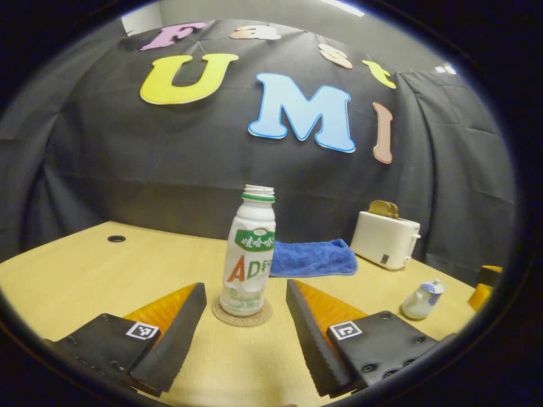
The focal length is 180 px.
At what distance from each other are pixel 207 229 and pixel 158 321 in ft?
1.65

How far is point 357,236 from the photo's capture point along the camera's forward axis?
1.882 feet

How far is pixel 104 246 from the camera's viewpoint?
11.95 inches

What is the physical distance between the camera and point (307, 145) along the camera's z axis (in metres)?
0.56

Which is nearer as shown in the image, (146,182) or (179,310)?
(179,310)

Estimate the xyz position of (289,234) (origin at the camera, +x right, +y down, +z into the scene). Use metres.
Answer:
(0.061, 0.113, 0.578)

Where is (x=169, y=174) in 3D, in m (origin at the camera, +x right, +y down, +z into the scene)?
(-0.310, -0.105, 0.488)

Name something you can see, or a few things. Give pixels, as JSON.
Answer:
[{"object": "teapot", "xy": [422, 299]}, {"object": "coaster", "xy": [243, 320]}, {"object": "bottle", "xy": [250, 255]}]

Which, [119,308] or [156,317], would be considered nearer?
[156,317]

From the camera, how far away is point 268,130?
1.731ft

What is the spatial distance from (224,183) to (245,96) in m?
0.35

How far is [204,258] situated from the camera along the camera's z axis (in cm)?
41.1

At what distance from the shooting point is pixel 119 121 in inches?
15.01

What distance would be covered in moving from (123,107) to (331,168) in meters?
0.76

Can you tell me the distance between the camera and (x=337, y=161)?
58.6 cm

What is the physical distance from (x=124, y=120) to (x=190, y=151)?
0.933ft

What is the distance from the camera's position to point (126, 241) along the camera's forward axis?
1.241ft
